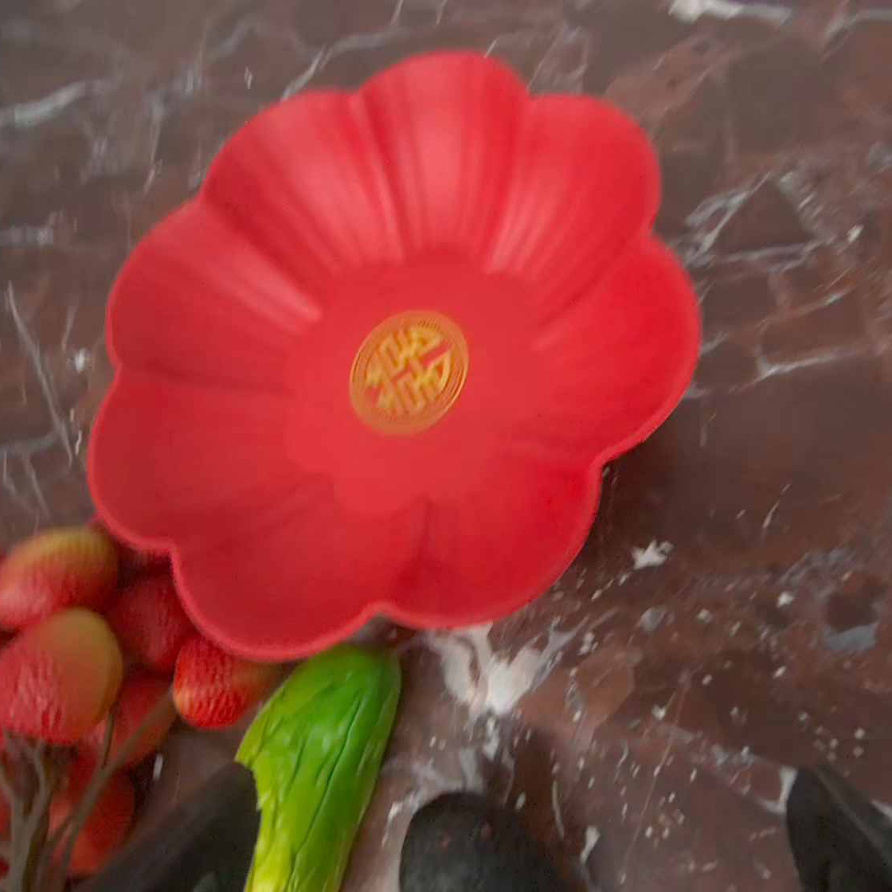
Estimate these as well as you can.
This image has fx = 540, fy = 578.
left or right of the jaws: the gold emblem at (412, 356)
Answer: left
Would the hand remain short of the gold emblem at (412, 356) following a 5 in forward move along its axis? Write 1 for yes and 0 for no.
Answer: 1
